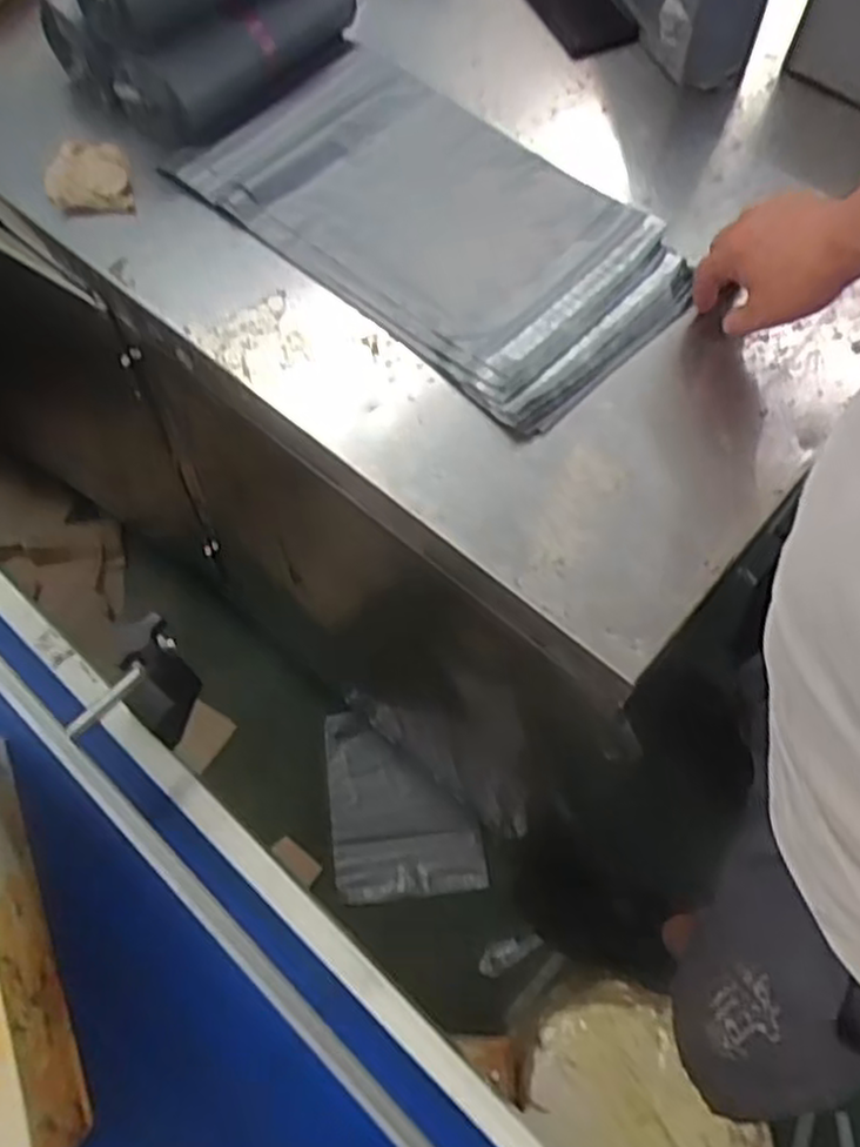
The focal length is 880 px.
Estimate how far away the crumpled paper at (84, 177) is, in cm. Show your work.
Endpoints: (43, 177), (130, 177)
Real size ≈ 7.9 cm
Size in pixels = 130 - 43 = 87 px
Distance from the camera = focal length × real size / size in pixels = 880 × 7.9 / 87 = 79.9 cm
